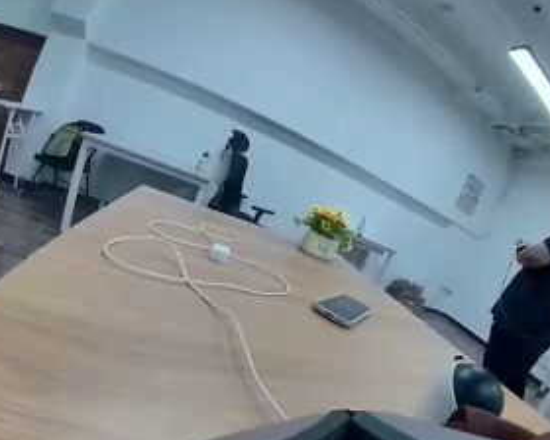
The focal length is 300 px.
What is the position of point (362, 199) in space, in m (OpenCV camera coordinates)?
(1.051, -0.271, 3.530)

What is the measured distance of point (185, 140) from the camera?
10.128 feet

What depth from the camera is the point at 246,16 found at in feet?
9.195

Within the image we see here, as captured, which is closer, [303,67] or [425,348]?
[425,348]

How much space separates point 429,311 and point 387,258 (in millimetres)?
1657

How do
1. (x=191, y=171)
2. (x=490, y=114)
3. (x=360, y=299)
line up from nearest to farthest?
1. (x=360, y=299)
2. (x=191, y=171)
3. (x=490, y=114)

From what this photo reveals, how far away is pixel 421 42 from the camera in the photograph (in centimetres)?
296.9

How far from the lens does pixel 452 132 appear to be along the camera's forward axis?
3508mm

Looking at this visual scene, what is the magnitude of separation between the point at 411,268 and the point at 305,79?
2.850m

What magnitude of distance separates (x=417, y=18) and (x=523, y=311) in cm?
310.2

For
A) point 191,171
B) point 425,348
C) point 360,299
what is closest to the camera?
point 425,348

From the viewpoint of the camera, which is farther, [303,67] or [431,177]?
[431,177]

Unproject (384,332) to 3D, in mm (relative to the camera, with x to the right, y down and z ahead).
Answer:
(206, 218, 517)

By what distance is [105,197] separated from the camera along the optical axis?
9.827 feet

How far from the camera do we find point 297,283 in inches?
25.07

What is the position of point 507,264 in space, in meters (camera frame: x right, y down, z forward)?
(3.287, 0.544, 3.361)

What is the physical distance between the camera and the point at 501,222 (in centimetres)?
370.6

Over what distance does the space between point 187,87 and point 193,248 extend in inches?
110.97

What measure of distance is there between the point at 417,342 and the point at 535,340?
120.8 cm

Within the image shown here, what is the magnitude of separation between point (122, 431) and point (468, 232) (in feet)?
15.958

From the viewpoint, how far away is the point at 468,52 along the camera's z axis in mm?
2843

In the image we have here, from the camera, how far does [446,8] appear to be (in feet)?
8.162

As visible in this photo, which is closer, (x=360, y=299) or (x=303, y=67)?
(x=360, y=299)
